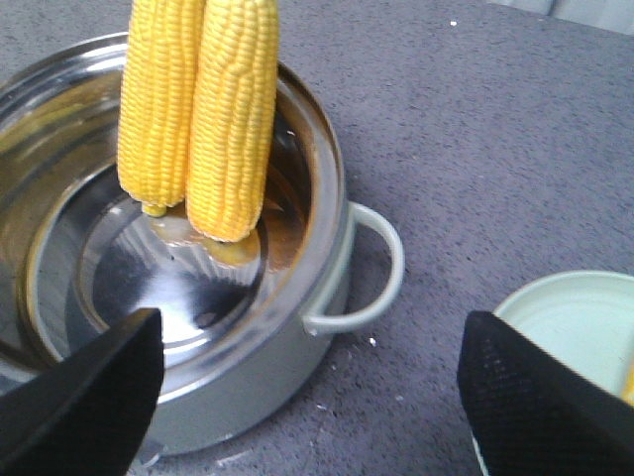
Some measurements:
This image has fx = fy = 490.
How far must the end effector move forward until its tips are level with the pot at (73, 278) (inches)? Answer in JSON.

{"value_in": 8.2}

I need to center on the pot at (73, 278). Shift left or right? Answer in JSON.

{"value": "left"}

